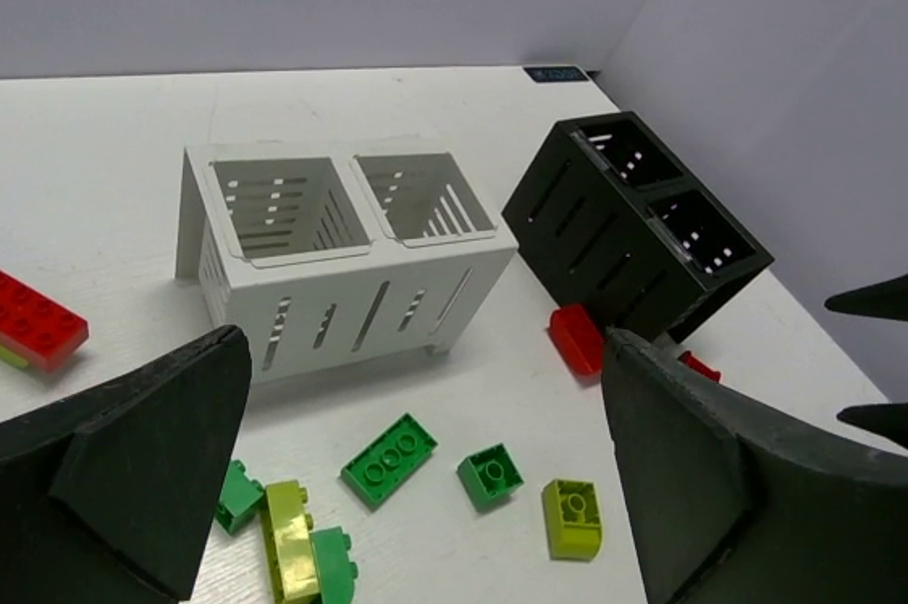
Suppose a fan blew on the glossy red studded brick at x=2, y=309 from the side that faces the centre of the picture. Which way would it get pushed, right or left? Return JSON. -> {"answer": "left"}
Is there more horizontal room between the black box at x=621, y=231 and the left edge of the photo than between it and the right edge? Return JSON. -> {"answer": "yes"}
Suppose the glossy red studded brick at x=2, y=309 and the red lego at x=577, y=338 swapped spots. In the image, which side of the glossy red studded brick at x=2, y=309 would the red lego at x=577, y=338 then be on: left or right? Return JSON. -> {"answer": "left"}
